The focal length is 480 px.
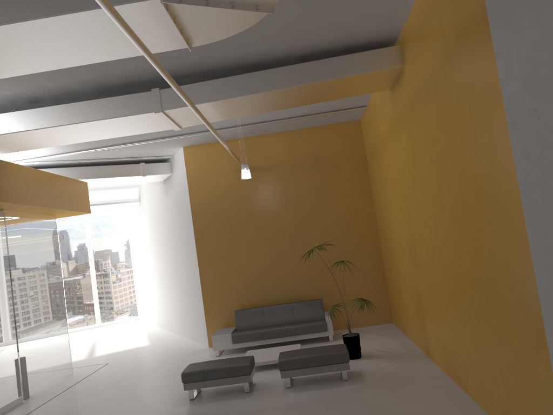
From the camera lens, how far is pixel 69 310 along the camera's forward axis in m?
16.7

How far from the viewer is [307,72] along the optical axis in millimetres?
6326

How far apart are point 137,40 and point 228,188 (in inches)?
276

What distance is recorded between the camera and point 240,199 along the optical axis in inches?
421

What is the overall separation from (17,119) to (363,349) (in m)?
6.52

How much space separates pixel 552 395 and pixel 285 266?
7285 mm

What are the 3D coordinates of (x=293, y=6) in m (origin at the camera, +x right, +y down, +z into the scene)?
(0.18, -2.13, 5.08)

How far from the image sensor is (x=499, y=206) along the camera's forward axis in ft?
12.8

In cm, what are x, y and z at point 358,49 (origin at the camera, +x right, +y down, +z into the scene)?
(112, -216, 654)

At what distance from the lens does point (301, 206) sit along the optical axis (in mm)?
10594

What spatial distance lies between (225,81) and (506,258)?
4128 mm

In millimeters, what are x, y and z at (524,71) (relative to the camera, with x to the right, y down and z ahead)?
(1752, -965, 3388)

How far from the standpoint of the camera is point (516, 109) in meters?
3.47

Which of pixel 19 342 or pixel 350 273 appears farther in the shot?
pixel 350 273

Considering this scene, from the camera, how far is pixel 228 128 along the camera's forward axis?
381 inches

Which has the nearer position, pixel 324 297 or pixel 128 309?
pixel 324 297

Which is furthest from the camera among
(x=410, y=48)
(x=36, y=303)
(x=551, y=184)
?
(x=36, y=303)

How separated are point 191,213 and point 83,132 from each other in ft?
13.4

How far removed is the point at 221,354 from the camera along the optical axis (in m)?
9.67

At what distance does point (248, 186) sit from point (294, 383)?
16.0 ft

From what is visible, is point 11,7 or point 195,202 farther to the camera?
point 195,202

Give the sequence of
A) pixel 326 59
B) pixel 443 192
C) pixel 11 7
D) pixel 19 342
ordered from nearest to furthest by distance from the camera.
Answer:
pixel 11 7
pixel 443 192
pixel 326 59
pixel 19 342

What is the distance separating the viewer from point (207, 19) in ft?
14.1
